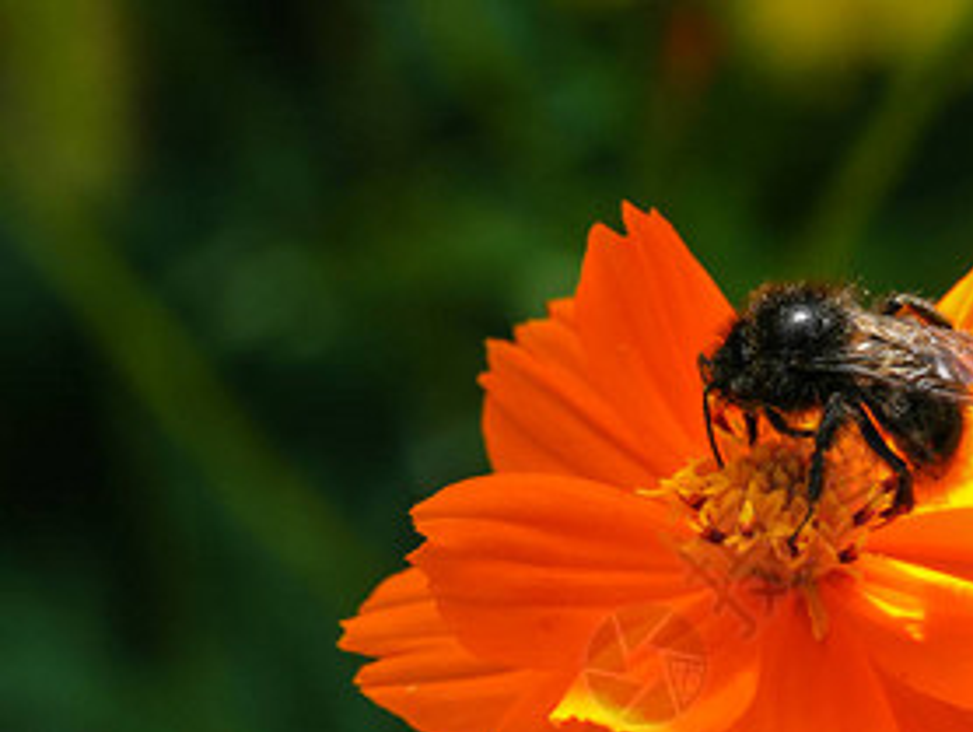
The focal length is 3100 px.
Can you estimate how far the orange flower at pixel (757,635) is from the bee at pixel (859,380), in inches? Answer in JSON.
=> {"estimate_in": 0.6}
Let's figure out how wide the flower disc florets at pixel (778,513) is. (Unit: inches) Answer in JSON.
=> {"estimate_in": 0.5}
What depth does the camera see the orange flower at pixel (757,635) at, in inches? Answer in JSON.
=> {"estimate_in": 7.0}
